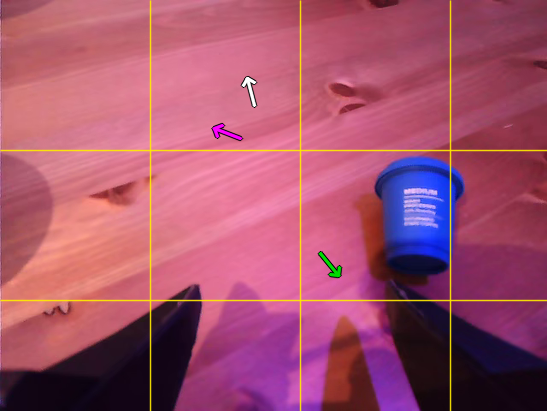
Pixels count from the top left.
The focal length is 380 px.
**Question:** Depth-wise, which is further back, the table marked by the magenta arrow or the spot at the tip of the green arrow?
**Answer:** The table marked by the magenta arrow.

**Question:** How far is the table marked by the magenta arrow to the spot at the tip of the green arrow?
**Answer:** 10.4 centimetres.

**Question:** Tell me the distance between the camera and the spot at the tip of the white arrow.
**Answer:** 23.6 centimetres.

